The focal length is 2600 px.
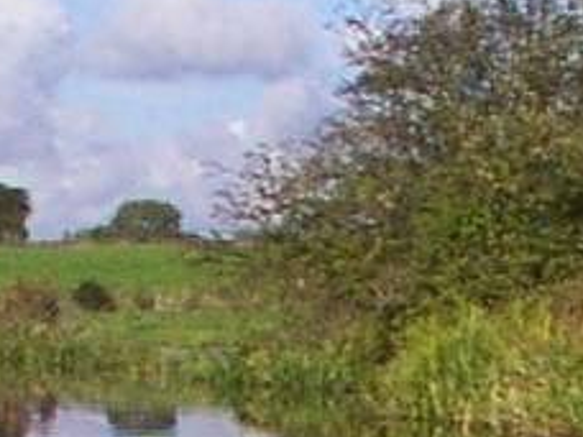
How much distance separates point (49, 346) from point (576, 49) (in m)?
18.1

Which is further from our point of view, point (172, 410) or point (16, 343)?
point (16, 343)

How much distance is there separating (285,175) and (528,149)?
5.90m

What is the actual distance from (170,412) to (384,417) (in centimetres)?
367

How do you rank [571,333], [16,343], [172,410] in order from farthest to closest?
[16,343]
[172,410]
[571,333]

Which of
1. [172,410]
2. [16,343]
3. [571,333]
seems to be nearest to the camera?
[571,333]

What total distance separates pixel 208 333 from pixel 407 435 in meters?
25.7

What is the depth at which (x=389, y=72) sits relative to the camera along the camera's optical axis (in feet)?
153

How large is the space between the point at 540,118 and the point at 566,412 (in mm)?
9983

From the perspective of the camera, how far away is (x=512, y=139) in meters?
41.4

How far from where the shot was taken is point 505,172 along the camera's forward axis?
4046cm

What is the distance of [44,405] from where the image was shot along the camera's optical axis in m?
42.9

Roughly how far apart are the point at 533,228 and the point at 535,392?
21.6 feet

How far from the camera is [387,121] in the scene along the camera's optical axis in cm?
4590

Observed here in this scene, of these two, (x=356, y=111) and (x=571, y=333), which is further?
(x=356, y=111)

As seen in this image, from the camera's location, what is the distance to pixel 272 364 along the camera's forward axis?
47.6m

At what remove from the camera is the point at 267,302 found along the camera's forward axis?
151 ft

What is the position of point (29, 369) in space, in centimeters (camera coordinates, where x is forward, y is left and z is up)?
(5898, 594, -344)

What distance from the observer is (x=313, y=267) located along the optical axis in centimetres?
4425

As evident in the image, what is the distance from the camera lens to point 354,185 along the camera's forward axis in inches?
1741

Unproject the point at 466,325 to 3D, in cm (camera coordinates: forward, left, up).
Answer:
(3773, -249, -153)

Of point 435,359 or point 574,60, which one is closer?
point 435,359

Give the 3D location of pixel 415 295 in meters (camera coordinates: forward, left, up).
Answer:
(41.41, -1.93, -1.21)
